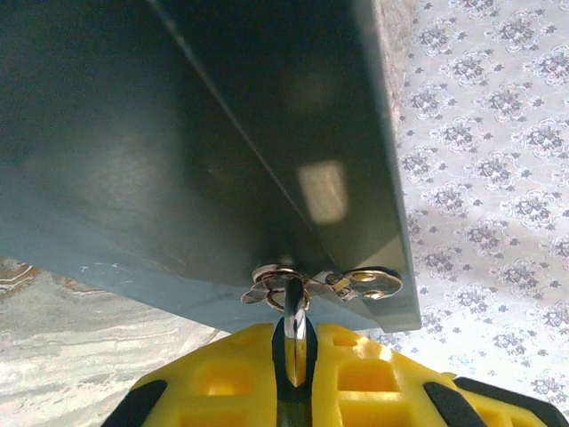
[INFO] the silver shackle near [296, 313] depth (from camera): 3 in
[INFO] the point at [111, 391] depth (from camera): 6 in
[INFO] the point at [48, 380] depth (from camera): 5 in
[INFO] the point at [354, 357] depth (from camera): 3 in
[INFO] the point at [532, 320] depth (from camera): 23 in
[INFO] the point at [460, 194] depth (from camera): 25 in
